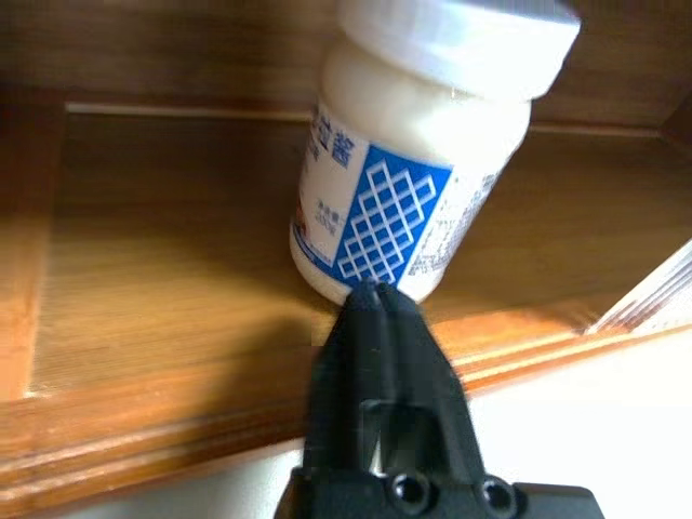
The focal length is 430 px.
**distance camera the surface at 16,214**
About 14.2 centimeters

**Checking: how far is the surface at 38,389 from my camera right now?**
About 9.6 centimeters

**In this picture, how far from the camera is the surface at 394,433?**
About 7.2 centimeters

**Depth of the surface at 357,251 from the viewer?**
About 12.0 centimeters

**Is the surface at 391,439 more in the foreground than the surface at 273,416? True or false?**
True

